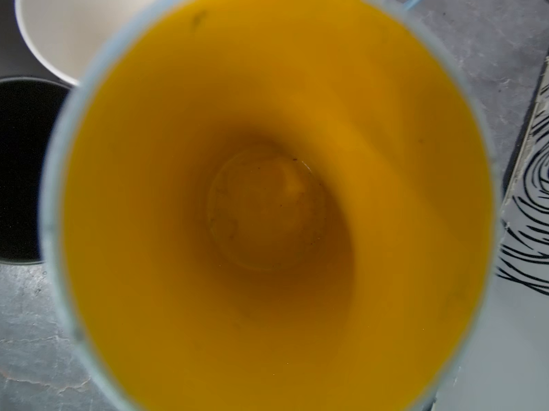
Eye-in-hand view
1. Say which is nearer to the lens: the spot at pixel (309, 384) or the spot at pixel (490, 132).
the spot at pixel (309, 384)
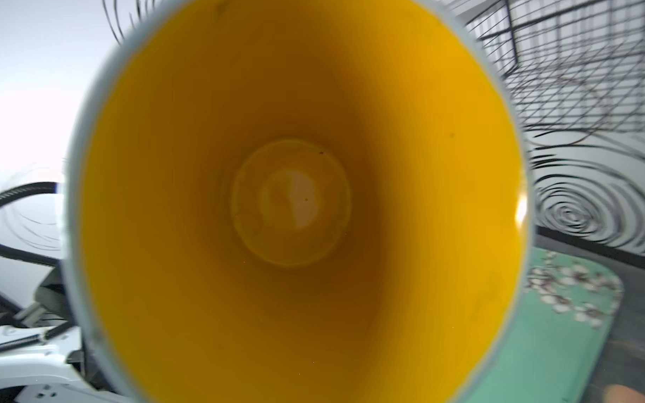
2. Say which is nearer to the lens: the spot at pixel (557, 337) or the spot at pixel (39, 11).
the spot at pixel (557, 337)
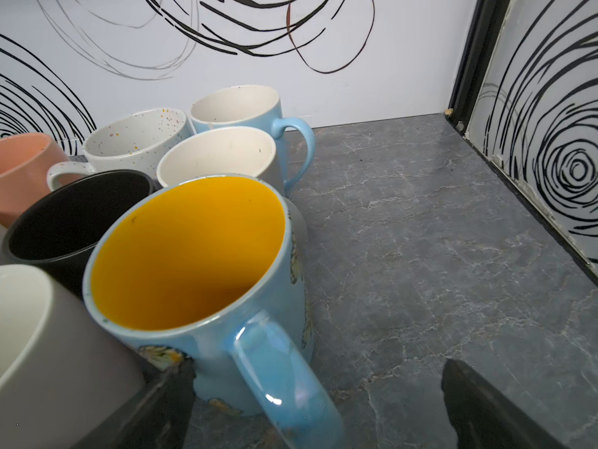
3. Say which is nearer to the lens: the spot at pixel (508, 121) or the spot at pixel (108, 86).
the spot at pixel (508, 121)
